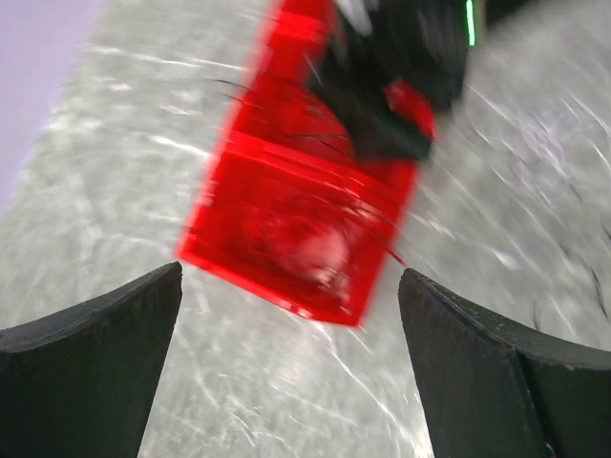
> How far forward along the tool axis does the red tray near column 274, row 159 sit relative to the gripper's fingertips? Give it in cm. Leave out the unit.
17.9
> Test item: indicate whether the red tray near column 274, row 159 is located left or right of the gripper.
left
